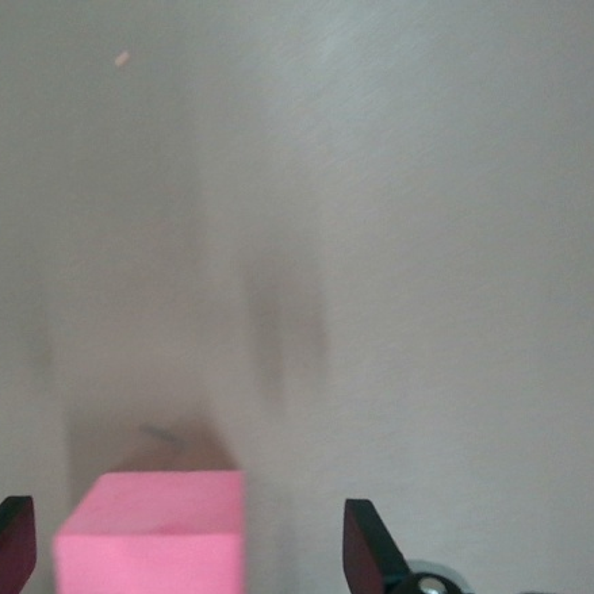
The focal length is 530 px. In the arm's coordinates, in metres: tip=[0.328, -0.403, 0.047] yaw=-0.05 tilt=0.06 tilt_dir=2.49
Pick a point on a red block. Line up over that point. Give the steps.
Red block: pixel (150, 563)
Going straight down, the gripper lands at: (192, 515)
Gap right in the picture: about -0.012 m
Gap up in the picture: about -0.012 m
Picture right, in the arm's axes = (cos(yaw), sin(yaw)) = (cos(-0.05), sin(-0.05)) = (0.999, -0.050)
Picture up, in the arm's axes = (-sin(yaw), cos(yaw)) = (0.050, 0.999)
Move = gap right * picture right + gap up * picture up = -0.012 * (0.999, -0.050) + (-0.012) * (0.050, 0.999) = (-0.013, -0.011) m
Goal = tip + move = (0.328, -0.403) + (-0.013, -0.011) = (0.315, -0.414) m
Distance to move = sqrt((-0.013)^2 + (-0.011)^2) = 0.017 m
Lined up already (within 0.02 m)? 0.017 < 0.02, so yes
